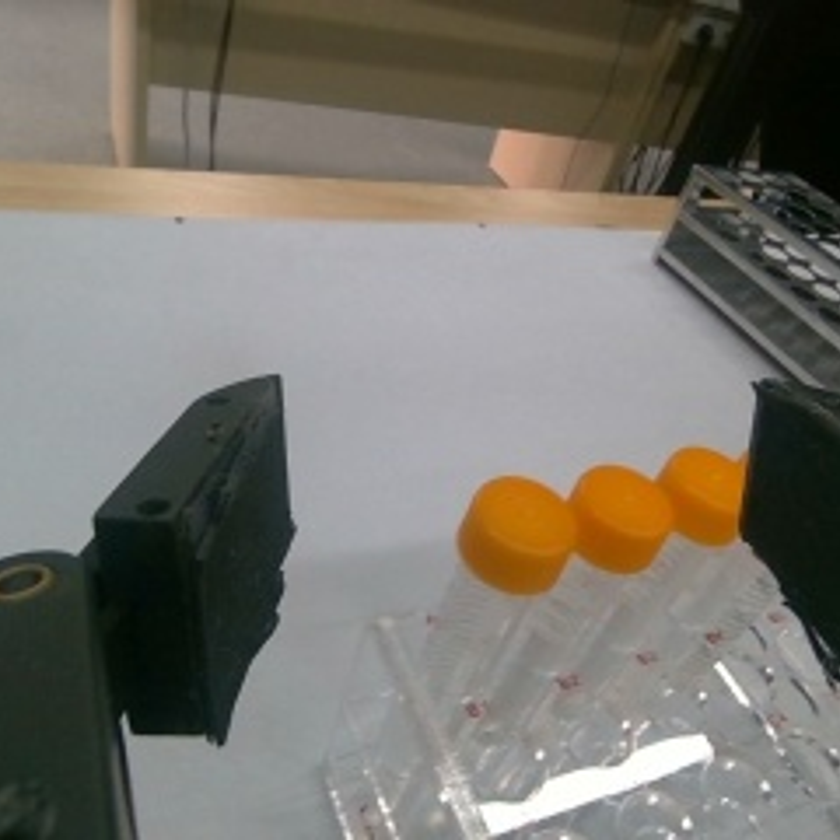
**Distance of the orange-capped tubes from the lens?**
13.8 centimetres or so.

**Before I do anything, I need to know how wide one of the orange-capped tubes is.**
Maybe 2.0 centimetres.

